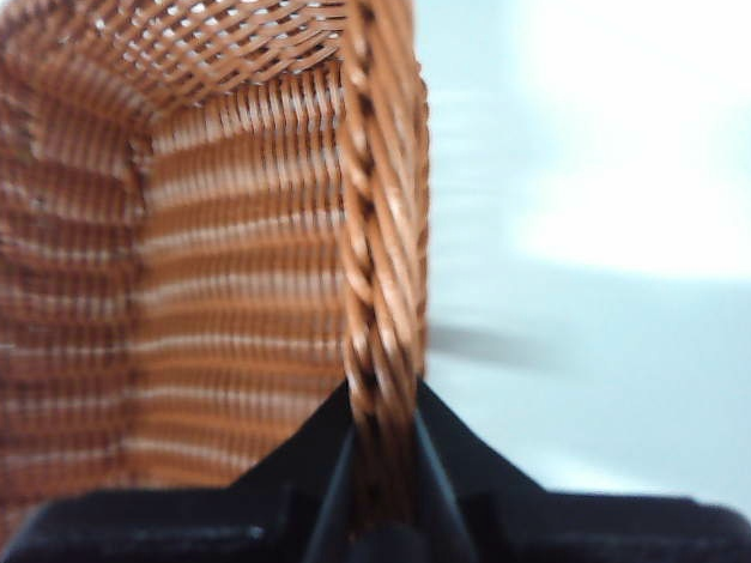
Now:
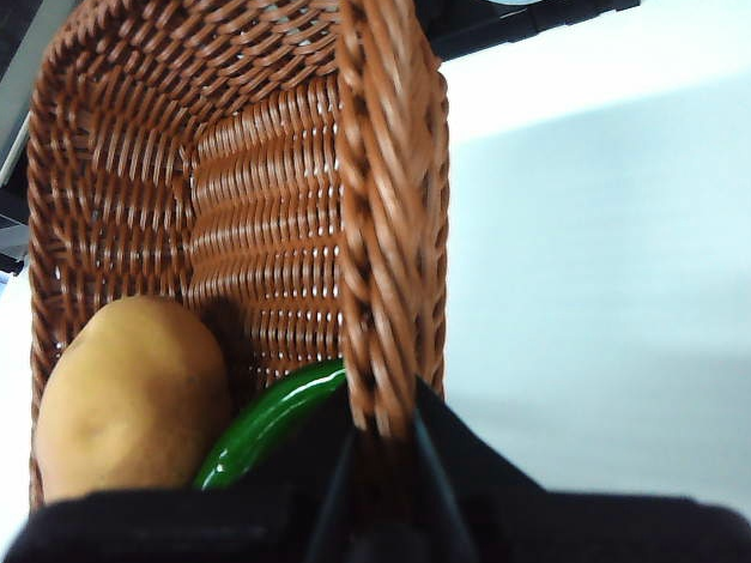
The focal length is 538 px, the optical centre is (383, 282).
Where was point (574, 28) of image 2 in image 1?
out of view
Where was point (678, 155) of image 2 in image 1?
out of view
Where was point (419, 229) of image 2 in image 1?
moved
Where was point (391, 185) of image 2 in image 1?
moved
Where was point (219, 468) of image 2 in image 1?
out of view
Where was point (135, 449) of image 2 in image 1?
out of view
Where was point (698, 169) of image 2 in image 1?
out of view
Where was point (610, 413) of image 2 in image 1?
[442, 212]
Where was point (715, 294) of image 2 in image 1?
[596, 41]
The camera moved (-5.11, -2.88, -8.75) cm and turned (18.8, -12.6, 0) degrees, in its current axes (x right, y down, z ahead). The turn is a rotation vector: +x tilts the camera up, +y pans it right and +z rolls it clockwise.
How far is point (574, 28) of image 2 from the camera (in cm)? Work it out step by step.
Match in image 1: out of view, so can't triangulate
Estimated depth ≈ 41.4 cm
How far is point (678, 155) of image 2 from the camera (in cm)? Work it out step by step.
Match in image 1: out of view, so can't triangulate
Estimated depth ≈ 32.5 cm
